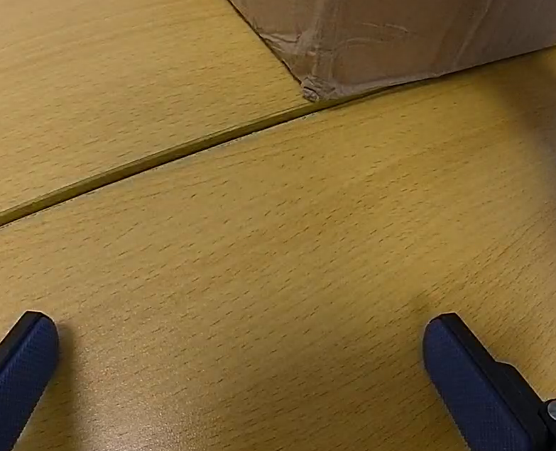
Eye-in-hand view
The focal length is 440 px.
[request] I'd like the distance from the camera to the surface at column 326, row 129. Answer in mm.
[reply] Its depth is about 160 mm.
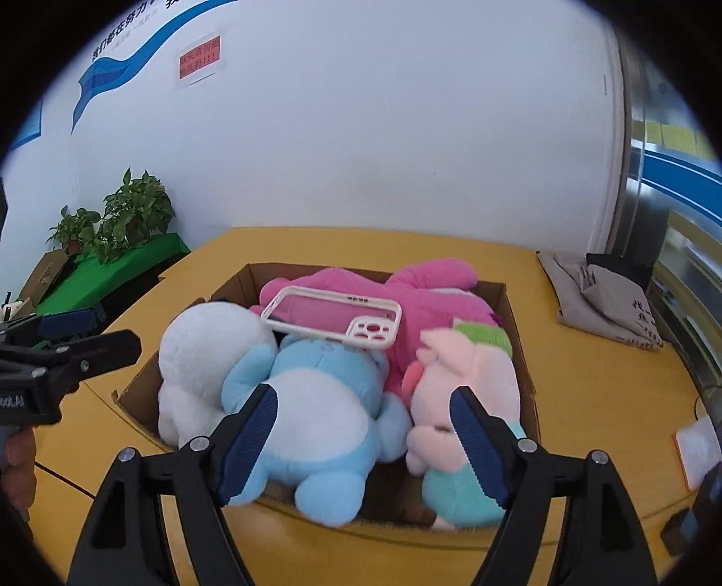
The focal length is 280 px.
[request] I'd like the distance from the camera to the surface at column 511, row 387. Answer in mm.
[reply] Its depth is about 193 mm.
